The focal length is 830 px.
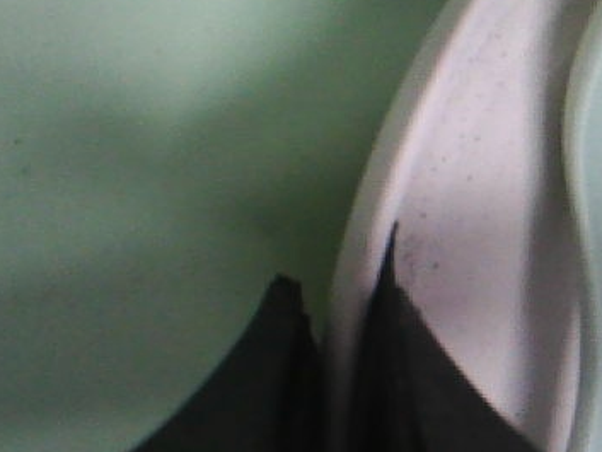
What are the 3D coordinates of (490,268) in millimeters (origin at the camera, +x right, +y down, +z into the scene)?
(35, 8, 156)

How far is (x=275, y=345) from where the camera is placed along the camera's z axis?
0.10m

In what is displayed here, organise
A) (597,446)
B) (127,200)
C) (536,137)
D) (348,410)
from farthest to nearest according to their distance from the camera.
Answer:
(597,446) > (536,137) > (127,200) > (348,410)

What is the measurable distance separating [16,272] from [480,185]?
7.9cm

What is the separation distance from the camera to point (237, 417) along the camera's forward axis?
3.36 inches

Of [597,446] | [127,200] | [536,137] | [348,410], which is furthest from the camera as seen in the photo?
[597,446]

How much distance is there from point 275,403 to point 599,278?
0.338ft

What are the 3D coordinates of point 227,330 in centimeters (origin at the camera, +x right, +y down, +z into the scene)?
(-1.3, 1.8, 14.8)

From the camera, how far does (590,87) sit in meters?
0.16

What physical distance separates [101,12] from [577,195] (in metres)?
0.10

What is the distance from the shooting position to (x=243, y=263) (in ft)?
0.49

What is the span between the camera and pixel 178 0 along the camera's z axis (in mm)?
135

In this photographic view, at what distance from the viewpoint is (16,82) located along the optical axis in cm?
12.5

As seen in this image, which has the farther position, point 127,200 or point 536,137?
point 536,137

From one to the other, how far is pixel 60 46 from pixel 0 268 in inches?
1.35

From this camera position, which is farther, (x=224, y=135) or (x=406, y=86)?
(x=224, y=135)

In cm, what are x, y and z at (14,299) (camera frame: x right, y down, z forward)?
(-4.3, 1.1, 13.0)

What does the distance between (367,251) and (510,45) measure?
5.6 centimetres

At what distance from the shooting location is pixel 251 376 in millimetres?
94

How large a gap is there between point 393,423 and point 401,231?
0.06 meters

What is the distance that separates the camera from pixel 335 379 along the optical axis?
0.11 m

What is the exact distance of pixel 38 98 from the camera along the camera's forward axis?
127 mm

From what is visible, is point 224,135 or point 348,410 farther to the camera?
point 224,135
